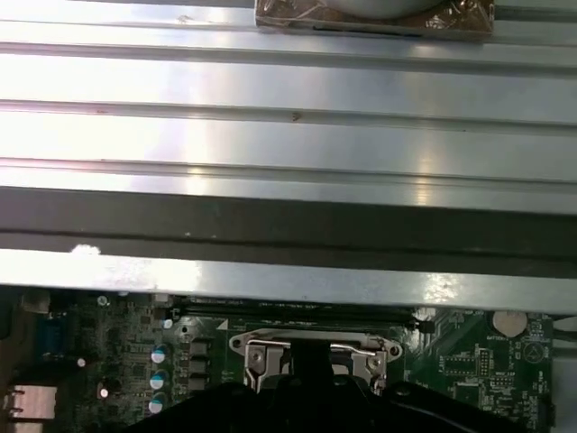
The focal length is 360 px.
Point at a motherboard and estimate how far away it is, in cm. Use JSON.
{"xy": [469, 362], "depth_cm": 21.3}
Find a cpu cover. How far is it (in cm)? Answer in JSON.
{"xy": [262, 356], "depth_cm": 20.7}
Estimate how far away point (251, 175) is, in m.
0.243
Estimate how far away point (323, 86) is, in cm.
24.4
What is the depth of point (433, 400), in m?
0.102
